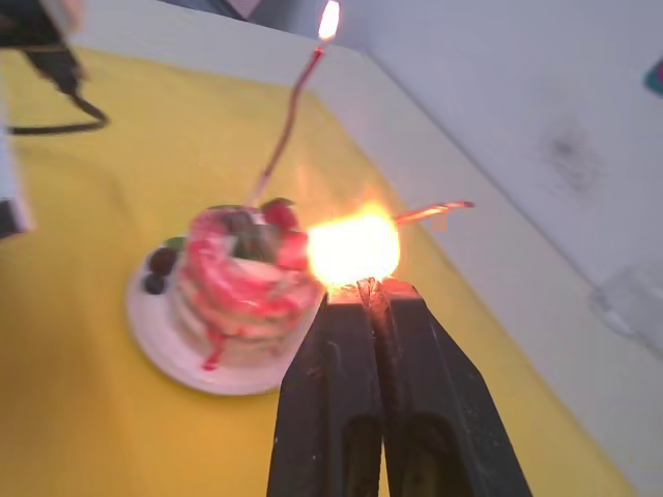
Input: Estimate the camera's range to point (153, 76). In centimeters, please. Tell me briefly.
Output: Point (153, 76) has a depth from the camera of 41.4 centimeters.
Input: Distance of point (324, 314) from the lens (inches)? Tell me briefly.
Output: Relative to the camera, point (324, 314) sits at a depth of 3.0 inches.
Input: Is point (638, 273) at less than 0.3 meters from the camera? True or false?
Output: false
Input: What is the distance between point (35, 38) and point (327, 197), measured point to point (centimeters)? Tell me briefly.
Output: The distance of point (35, 38) from point (327, 197) is about 27.7 centimeters.
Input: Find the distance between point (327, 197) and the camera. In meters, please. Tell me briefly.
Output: From where the picture was taken, point (327, 197) is about 0.405 meters away.
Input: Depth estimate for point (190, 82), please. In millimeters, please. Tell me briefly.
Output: The estimated depth of point (190, 82) from the camera is 438 millimeters.
